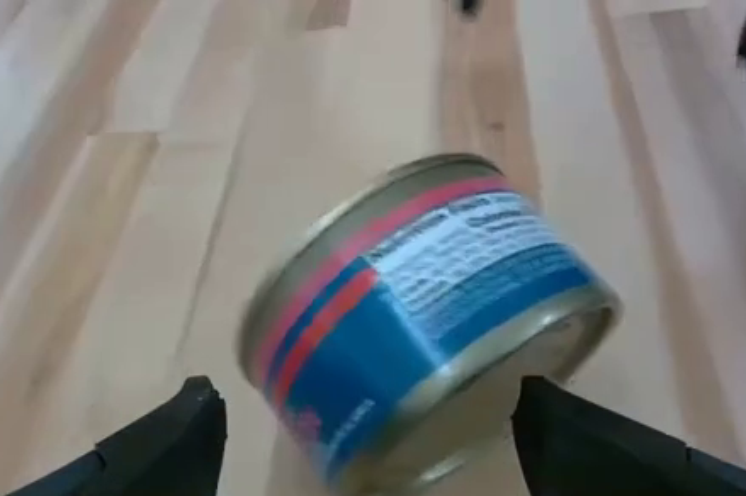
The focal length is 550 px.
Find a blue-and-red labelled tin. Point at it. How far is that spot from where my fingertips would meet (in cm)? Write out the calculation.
Where the fingertips would meet: pixel (369, 407), depth ≈ 11.0 cm
Blue-and-red labelled tin: pixel (432, 303), depth ≈ 10.5 cm
Forward = object depth - fingertip depth = 10.5 - 11.0 = -0.5 cm
Right of the fingertips ≈ 1.2 cm
Down from the fingertips ≈ -2.1 cm
Straight-line distance = √(forward² + right² + down²) = √((-0.5)² + 1.2² + (-2.1)²) = 2.5 cm
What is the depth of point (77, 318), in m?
0.22
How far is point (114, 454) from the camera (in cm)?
7.3
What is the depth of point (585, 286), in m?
0.11
